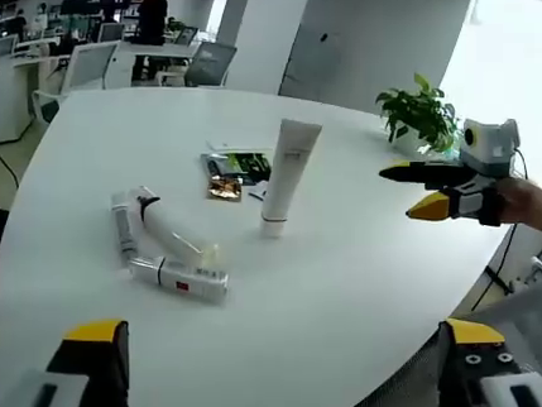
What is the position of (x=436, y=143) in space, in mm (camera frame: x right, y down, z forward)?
(719, -266, 982)

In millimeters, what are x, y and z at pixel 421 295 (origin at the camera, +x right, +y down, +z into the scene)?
(256, 158, 385)

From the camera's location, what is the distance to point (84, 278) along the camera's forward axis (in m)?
0.267

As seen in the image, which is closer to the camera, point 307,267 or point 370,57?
point 307,267

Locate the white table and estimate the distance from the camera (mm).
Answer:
(320, 306), 333 mm

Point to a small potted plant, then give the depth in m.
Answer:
(421, 114), 0.928 m

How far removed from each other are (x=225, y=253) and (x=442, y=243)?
1.661 ft

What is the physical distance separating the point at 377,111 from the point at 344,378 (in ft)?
9.703

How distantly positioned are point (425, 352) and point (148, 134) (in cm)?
73.2

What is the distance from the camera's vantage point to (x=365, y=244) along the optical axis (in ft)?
1.524

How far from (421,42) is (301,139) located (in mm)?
2803

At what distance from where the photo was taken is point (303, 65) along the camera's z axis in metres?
3.472

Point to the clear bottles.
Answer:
(166,253)

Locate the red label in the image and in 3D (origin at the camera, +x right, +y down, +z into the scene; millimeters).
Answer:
(181,285), at (-106, 95, 291)

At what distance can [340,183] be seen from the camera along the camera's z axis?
2.091ft

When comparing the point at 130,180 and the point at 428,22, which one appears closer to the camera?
the point at 130,180

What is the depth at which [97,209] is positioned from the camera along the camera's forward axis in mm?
367

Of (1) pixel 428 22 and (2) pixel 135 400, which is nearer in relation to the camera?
(2) pixel 135 400

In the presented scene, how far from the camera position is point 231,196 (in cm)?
47.6

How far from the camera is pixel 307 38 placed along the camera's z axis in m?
3.319

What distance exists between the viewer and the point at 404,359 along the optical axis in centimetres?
27.8
